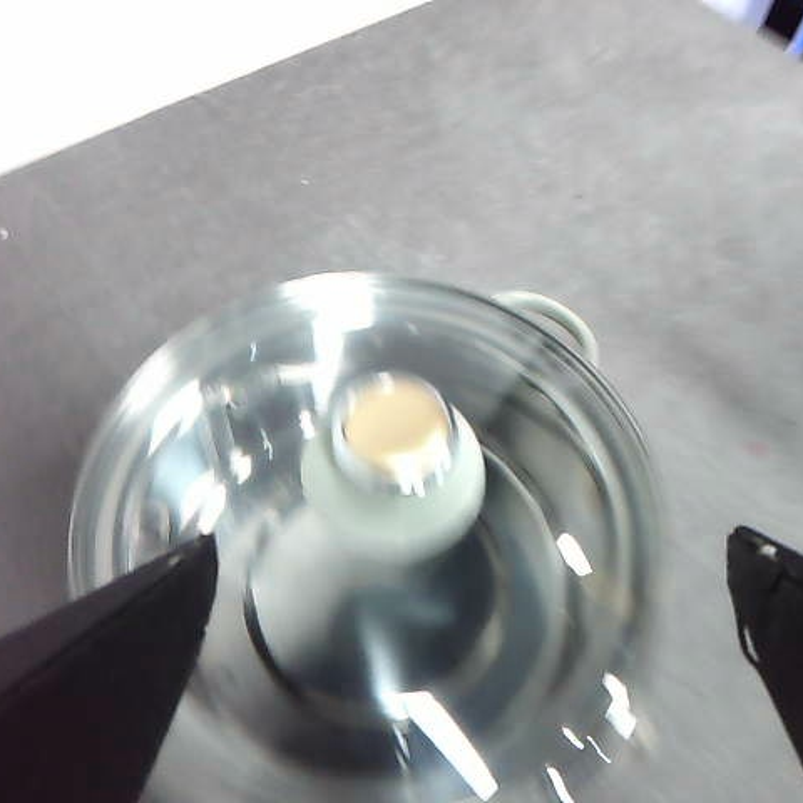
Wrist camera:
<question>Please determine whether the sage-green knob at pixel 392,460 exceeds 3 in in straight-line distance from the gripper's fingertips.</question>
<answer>Yes</answer>
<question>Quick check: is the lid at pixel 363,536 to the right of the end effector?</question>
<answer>No</answer>
